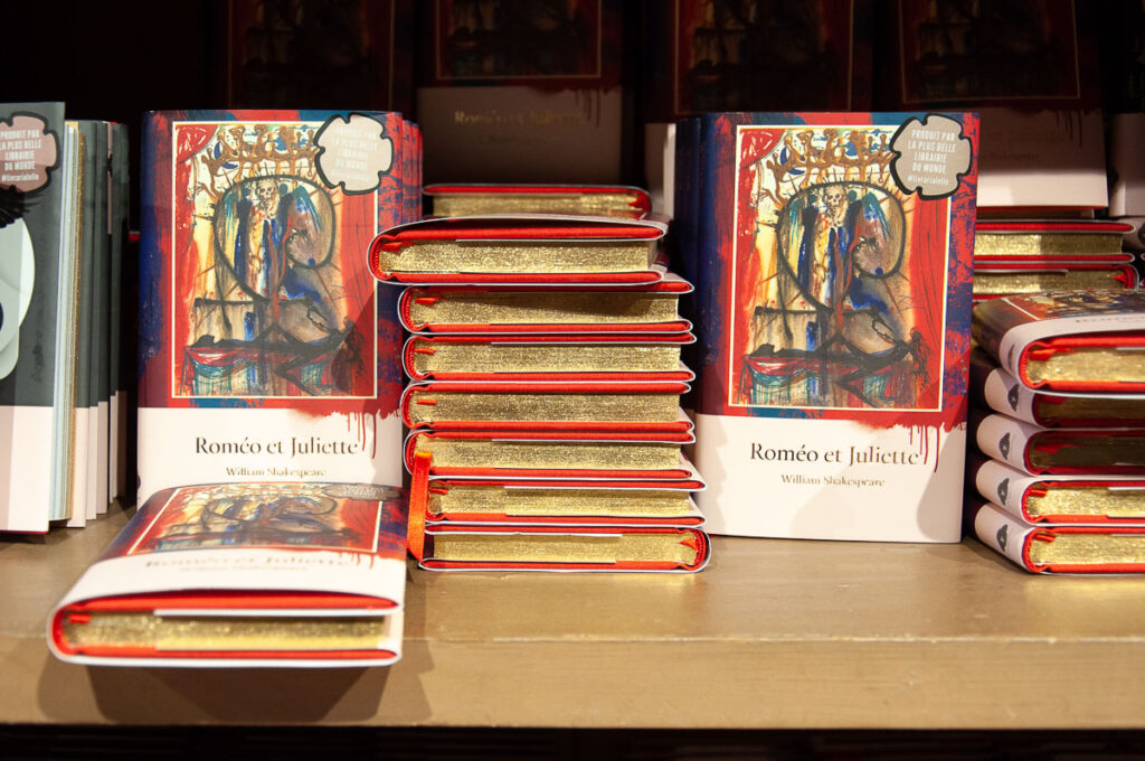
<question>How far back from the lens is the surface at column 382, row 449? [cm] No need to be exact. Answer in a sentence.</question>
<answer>In this image, the depth of the surface at column 382, row 449 is roughly 66cm.</answer>
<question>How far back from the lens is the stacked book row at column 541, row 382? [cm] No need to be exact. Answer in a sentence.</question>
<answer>In this image, the depth of the stacked book row at column 541, row 382 is roughly 61cm.</answer>
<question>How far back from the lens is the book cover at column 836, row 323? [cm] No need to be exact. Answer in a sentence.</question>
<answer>In this image, the depth of the book cover at column 836, row 323 is roughly 64cm.</answer>
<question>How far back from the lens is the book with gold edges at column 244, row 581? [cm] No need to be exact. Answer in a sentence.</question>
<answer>In this image, the depth of the book with gold edges at column 244, row 581 is roughly 52cm.</answer>
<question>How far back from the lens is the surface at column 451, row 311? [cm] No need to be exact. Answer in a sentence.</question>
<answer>In this image, the depth of the surface at column 451, row 311 is roughly 62cm.</answer>
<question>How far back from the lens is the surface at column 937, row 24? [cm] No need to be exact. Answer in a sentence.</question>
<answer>In this image, the depth of the surface at column 937, row 24 is roughly 77cm.</answer>
